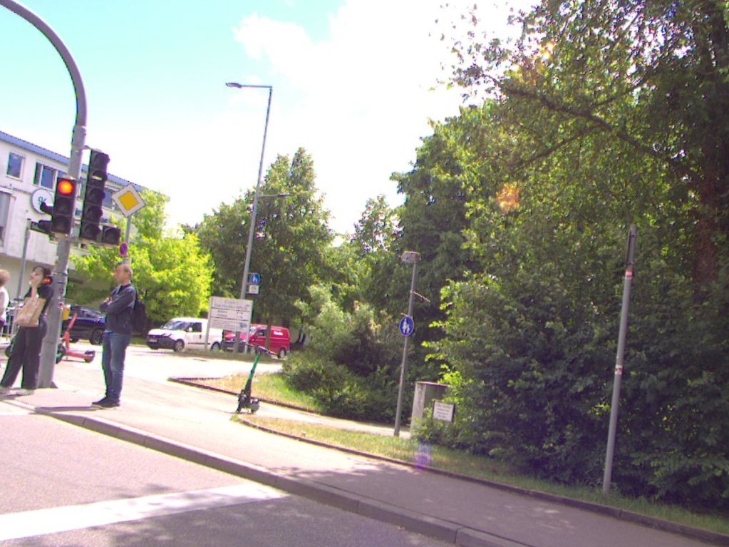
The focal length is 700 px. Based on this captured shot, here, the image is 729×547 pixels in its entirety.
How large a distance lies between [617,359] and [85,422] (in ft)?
21.1

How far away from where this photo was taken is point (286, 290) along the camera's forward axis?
2860 cm

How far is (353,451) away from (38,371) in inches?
191

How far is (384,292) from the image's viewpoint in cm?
2826

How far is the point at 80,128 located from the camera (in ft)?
38.3

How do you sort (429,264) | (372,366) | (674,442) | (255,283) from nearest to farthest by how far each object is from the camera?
(674,442), (372,366), (429,264), (255,283)

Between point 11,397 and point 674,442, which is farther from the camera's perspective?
point 11,397

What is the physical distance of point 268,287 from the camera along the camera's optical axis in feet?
93.4

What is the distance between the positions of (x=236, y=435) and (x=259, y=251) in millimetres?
19899

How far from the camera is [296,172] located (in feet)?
97.8

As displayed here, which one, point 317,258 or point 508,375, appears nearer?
point 508,375

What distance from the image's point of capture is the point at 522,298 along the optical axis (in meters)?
9.21

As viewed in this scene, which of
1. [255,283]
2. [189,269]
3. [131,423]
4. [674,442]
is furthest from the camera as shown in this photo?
[189,269]

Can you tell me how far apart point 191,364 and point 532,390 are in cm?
1469

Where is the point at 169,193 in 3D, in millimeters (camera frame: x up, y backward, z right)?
(5103, -50507, -13184)

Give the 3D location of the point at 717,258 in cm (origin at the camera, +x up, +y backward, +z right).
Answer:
(22, -961, 502)

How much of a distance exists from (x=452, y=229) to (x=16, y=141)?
1219 inches

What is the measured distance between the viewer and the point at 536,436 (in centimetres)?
879

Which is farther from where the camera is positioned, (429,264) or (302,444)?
(429,264)

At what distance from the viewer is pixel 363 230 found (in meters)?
37.2

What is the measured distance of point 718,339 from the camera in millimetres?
8045

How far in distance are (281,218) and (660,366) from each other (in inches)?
849

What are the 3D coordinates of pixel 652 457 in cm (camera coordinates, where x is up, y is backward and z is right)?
(-210, -792, 343)
